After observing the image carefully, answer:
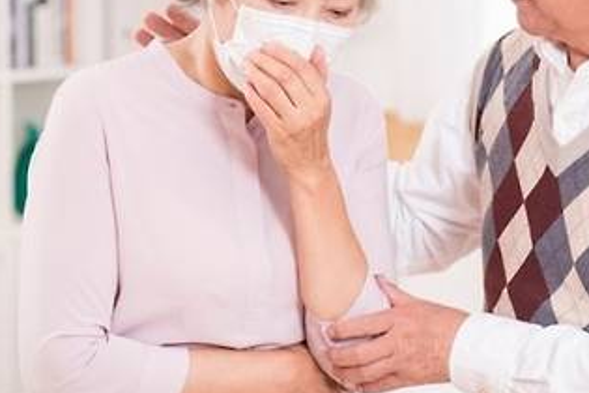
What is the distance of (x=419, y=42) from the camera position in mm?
4535

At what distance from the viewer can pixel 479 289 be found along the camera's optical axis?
355cm

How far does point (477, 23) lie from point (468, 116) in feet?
7.23

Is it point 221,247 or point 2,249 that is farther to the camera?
point 2,249

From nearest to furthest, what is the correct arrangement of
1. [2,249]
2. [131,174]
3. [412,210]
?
1. [131,174]
2. [412,210]
3. [2,249]

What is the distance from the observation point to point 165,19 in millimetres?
2124

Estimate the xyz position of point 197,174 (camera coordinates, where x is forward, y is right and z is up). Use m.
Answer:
(1.89, -0.10, 0.02)

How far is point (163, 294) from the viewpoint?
185 centimetres

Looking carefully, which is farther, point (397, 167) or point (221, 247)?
point (397, 167)

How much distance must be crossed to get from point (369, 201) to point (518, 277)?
0.18 m

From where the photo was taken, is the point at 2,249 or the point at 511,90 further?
the point at 2,249

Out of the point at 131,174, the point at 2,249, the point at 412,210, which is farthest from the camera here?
the point at 2,249

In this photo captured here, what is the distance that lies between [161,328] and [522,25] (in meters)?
0.51

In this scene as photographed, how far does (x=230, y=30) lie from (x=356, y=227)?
0.26 metres

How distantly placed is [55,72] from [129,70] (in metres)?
2.92

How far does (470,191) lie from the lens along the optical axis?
88.3 inches

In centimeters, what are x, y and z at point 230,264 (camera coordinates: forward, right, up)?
(187, -6, -7)

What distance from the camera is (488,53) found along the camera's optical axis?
220 cm

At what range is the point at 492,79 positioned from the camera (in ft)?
7.09

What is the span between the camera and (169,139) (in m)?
1.88

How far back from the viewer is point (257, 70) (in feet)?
6.01

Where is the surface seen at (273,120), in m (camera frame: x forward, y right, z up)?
(1.84, -0.02, 0.07)

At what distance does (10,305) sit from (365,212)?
280cm
